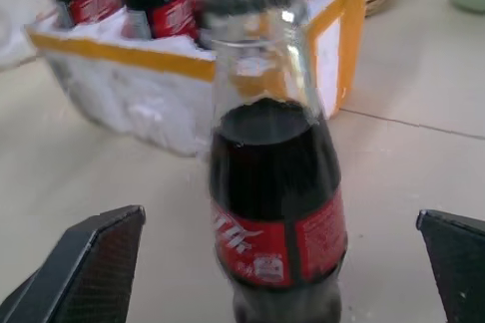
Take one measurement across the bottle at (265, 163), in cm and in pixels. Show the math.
True size ≈ 4.6 cm
Endpoints: (210, 169), (336, 156)
Size in pixels = √((336 - 210)² + (169 - 156)²) = 127 px
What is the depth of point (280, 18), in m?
0.109
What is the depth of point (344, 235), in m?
0.162
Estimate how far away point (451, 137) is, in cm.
30.6
